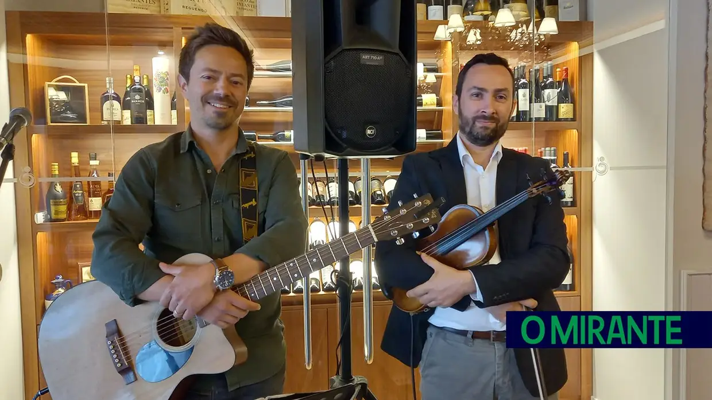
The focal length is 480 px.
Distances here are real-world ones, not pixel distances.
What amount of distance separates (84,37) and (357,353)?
6.52 ft

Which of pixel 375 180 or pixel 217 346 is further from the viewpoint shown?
pixel 375 180

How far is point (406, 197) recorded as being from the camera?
134 cm

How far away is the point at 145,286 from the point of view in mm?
1132

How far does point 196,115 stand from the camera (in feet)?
4.17

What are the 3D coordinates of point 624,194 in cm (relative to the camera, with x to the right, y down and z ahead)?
(127, -2, 229)

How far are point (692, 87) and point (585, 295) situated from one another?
1093 mm

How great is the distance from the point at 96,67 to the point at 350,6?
1.72 m

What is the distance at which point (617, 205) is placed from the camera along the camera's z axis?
233 centimetres

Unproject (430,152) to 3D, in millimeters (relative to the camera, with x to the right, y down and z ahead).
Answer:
(215, -137, 1391)

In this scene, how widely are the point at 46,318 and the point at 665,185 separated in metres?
2.28

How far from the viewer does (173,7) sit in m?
2.26

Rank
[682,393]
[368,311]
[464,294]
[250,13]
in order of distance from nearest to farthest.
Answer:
[464,294] → [368,311] → [682,393] → [250,13]

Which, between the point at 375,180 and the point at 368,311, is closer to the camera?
the point at 368,311

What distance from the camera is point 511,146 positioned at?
259cm

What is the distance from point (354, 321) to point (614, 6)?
197 cm

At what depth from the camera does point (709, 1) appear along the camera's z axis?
1.95 m

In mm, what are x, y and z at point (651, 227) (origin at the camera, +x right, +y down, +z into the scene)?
(1302, 121, 2137)

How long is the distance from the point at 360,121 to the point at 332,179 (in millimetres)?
1269

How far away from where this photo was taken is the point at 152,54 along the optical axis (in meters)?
2.38

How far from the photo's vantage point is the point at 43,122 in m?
2.23

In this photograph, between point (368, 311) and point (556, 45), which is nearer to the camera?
point (368, 311)

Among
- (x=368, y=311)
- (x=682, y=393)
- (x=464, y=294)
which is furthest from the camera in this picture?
(x=682, y=393)
